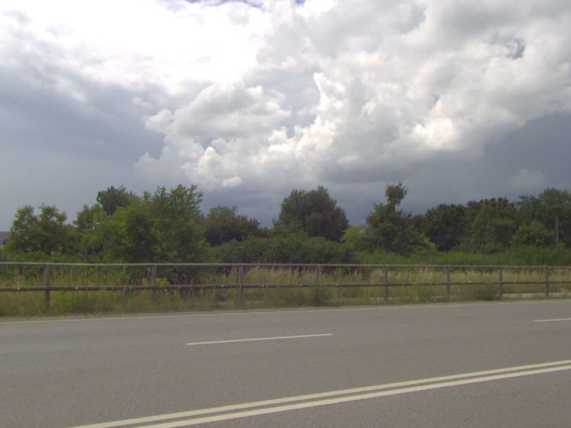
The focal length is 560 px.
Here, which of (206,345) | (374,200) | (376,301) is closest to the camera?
(206,345)

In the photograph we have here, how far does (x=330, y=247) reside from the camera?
26836 mm

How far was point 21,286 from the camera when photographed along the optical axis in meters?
12.3

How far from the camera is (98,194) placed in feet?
164

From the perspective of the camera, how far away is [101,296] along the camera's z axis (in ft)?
42.5

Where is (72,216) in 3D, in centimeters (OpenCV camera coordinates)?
(-1721, 16, 4343)

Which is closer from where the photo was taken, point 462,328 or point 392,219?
point 462,328

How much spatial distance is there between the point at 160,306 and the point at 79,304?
1.94 metres

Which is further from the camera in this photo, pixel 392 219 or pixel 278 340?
pixel 392 219

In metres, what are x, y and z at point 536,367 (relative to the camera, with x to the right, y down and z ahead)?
(3.21, 1.91, 7.40)

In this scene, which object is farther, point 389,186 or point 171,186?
point 389,186

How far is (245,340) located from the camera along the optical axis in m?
8.80

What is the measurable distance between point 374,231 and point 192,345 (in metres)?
45.3

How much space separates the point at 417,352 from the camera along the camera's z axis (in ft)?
27.1

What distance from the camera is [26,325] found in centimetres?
947

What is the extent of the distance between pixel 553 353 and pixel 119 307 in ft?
28.4

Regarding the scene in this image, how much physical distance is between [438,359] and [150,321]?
5.57 m

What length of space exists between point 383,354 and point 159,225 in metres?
12.2

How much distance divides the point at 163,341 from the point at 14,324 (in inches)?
132

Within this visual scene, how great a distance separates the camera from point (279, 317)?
39.6ft

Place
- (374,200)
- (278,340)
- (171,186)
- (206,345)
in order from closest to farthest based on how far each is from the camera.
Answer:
(206,345), (278,340), (171,186), (374,200)

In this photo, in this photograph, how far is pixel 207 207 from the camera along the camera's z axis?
234 feet

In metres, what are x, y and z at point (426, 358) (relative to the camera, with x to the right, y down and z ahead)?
(1.97, 1.96, 7.95)
